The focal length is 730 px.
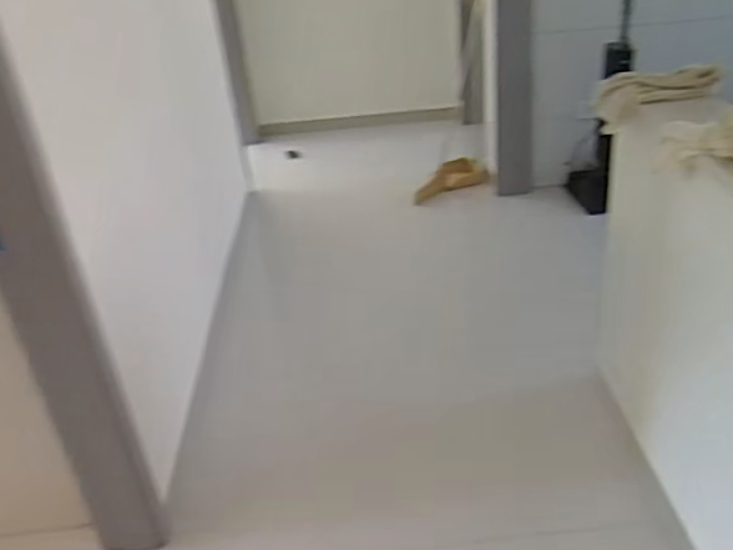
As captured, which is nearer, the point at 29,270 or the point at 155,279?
the point at 29,270

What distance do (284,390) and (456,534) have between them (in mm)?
636

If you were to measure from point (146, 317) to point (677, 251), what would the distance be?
1.42 metres

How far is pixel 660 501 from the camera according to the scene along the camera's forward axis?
1.62 meters

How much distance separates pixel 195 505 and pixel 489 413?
0.84 m

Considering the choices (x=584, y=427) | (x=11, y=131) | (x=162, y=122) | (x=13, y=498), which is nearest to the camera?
(x=11, y=131)

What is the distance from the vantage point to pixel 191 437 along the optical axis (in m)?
2.05

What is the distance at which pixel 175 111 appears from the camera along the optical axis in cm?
213.4

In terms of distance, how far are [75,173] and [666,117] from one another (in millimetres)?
1435

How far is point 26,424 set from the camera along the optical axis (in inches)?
75.06

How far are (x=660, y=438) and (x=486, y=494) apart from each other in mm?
434

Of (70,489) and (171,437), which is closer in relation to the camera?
(70,489)

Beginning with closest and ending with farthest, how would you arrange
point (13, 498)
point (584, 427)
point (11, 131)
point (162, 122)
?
point (11, 131) → point (584, 427) → point (13, 498) → point (162, 122)

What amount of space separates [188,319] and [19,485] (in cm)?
66.4

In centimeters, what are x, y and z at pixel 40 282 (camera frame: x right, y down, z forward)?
(-64.9, 1.6, 150.4)

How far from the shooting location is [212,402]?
2.08 metres

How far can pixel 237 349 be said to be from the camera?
2109mm

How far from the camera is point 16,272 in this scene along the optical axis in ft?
4.81

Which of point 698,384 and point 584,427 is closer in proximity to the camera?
point 698,384

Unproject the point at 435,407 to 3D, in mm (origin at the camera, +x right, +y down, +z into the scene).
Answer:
(183, 348, 1896)

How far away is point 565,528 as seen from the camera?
1.64m

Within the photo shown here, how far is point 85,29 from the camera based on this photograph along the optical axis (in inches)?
73.01

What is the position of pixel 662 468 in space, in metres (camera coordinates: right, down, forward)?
(0.686, 0.448, 1.634)
